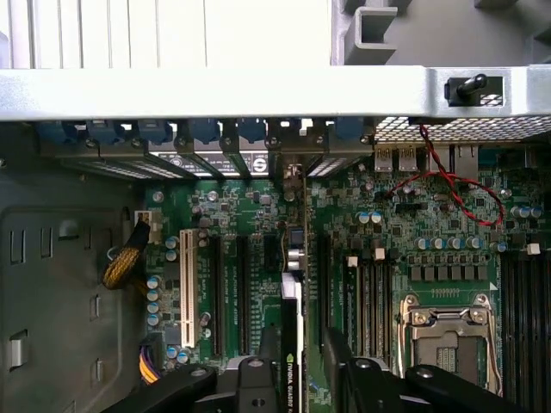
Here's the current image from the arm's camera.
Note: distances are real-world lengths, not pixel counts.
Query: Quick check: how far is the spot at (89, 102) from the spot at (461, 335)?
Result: Straight line: 0.281 meters.
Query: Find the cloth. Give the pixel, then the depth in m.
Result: I don't see any cloth in this image.
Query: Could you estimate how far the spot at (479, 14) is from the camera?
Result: The spot at (479, 14) sits about 0.277 meters away.
